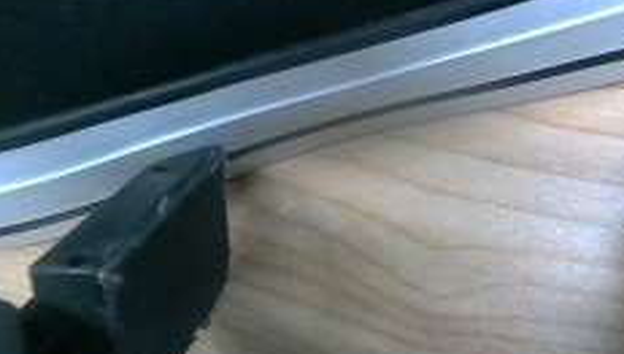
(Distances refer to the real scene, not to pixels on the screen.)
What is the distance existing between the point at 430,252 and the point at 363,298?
0.046ft

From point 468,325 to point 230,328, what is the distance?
3.9 centimetres

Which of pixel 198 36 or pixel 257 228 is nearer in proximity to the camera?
pixel 198 36

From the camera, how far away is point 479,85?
0.326ft

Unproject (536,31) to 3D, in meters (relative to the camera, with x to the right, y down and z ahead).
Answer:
(0.036, -0.023, 0.089)

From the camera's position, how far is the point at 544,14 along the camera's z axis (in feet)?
0.287

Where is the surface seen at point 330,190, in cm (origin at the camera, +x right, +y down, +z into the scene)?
(0.4, 0.2, 10.9)

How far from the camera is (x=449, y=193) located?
105 mm

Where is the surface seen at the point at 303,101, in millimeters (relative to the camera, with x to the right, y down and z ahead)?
(-1, -12, 92)

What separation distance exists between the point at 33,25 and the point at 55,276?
0.032m

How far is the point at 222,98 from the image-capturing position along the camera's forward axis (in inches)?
3.44

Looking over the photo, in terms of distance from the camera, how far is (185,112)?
8.7 cm

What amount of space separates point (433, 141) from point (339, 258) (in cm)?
2.8

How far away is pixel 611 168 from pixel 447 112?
0.032 metres

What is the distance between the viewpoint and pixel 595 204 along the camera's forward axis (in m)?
0.100

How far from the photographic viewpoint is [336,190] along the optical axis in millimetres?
108

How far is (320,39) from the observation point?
0.084 m

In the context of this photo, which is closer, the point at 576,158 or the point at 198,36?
the point at 198,36

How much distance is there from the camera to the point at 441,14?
0.278 ft

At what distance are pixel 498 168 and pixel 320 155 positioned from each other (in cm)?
3.3
